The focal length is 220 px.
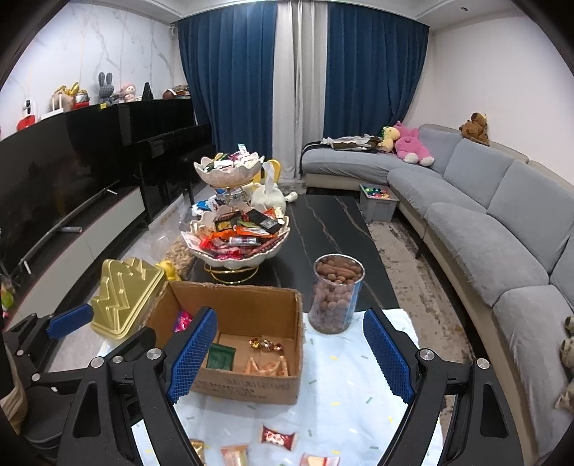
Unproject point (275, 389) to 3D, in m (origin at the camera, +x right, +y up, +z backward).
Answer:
(-0.020, -0.188, -0.246)

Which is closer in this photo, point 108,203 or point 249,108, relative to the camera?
point 108,203

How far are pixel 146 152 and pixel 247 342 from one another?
158.0cm

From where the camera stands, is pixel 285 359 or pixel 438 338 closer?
pixel 285 359

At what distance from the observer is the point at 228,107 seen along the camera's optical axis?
2.096 meters

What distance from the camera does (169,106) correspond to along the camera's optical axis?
168.9cm

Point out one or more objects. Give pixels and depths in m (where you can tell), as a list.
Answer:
- grey sofa (484,222)
- open cardboard box (251,385): 0.241 m
- red sweet (278,437)

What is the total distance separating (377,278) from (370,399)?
0.343 metres

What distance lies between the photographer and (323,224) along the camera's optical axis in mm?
818

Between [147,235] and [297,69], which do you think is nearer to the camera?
[147,235]

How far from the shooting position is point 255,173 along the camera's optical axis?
1.824 ft

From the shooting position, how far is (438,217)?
3.185ft

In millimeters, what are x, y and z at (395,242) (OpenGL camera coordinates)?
(745, 31, -1443)

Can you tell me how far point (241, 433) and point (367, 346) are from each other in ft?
0.970

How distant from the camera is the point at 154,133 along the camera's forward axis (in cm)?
160.9

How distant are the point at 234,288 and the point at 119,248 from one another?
1.488 meters

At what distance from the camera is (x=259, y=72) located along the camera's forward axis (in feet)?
6.120

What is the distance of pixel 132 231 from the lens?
1.479 meters
